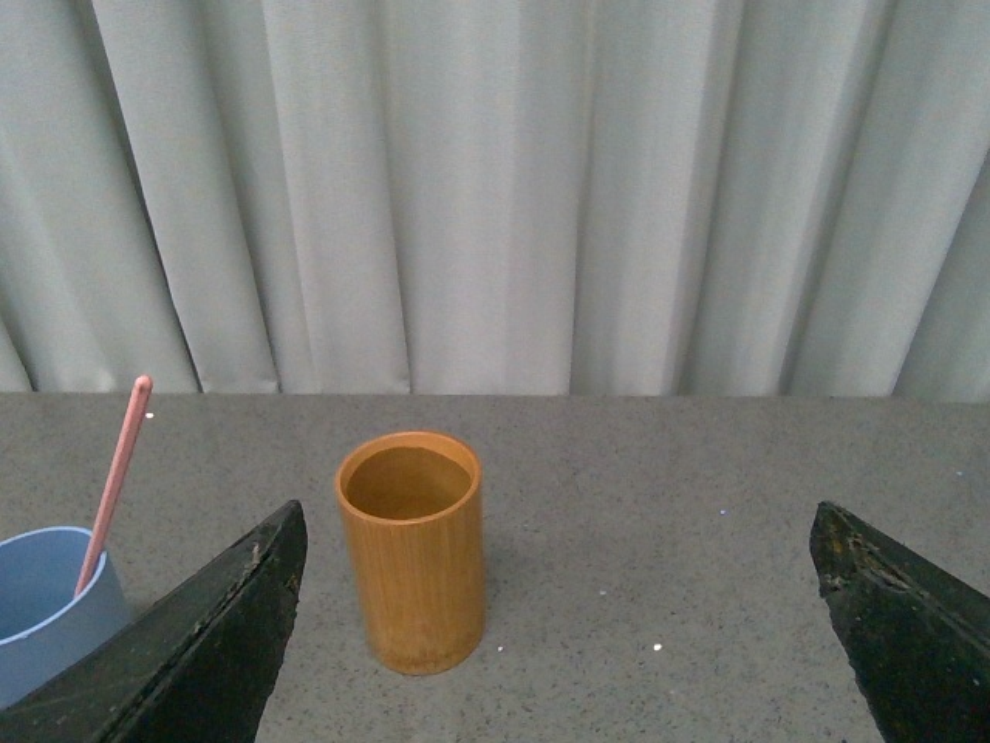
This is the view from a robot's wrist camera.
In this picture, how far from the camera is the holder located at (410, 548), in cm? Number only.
32
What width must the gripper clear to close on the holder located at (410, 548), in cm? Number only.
8
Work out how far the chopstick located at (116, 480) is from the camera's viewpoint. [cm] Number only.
28
